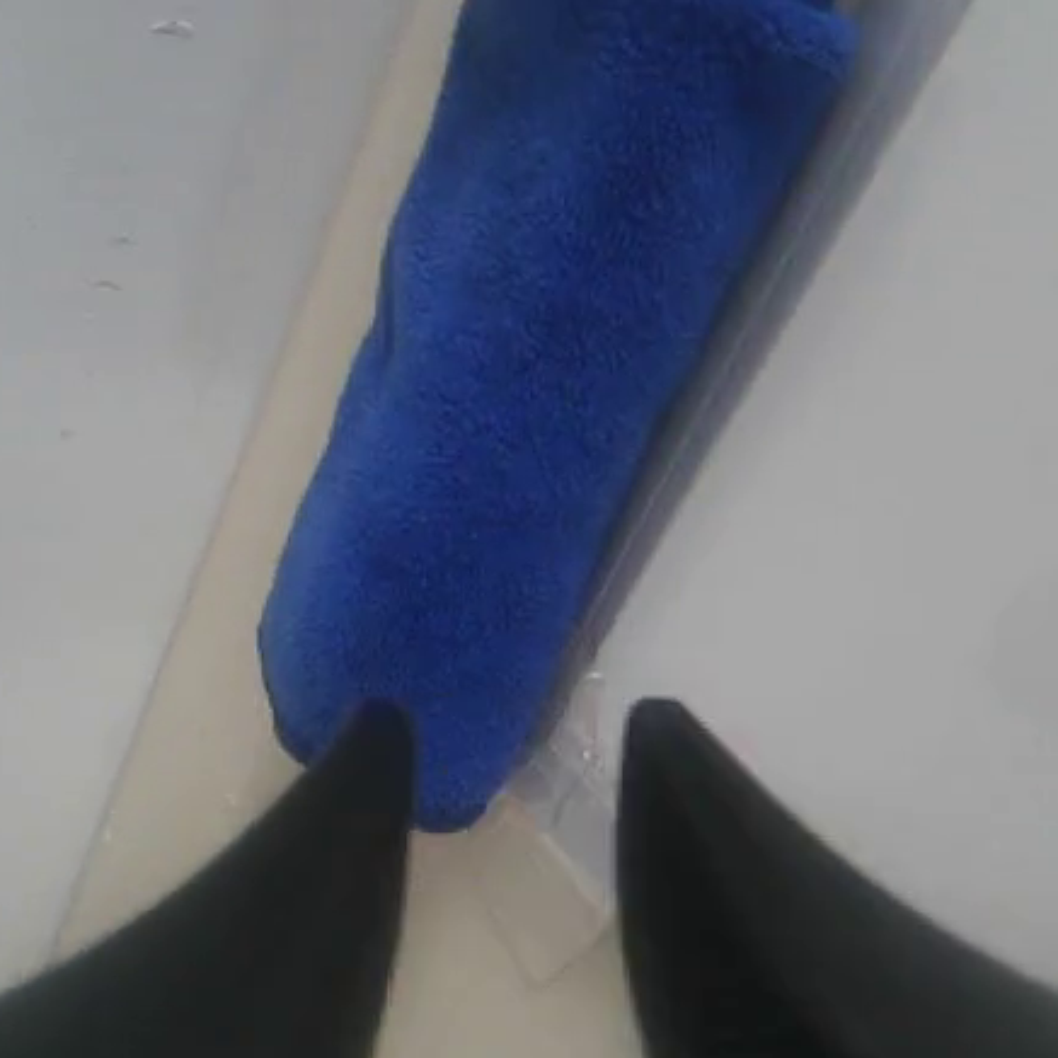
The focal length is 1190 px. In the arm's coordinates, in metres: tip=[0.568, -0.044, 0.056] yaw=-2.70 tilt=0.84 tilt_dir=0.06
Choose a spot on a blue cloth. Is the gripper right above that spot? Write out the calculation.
Blue cloth: pixel (613, 151)
Going straight down, the gripper lands at: (909, 722)
Error right in the image ≈ -0.025 m
Error up in the image ≈ 0.078 m
Image right, in the arm's axes = (cos(yaw), sin(yaw)) = (cos(-2.70), sin(-2.70)) = (-0.904, -0.427)
Image up, in the arm's axes = (-sin(yaw), cos(yaw)) = (0.427, -0.904)
Move = error right × image right + error up × image up = -0.025 × (-0.904, -0.427) + 0.078 × (0.427, -0.904) = (0.056, -0.060) m
Target = tip + move = (0.568, -0.044) + (0.056, -0.060) = (0.624, -0.104) m
Length of the move = √(0.056² + (-0.060)²) = 0.082 m
Lined up (within 0.02 m)? 0.082 ≥ 0.02, so no
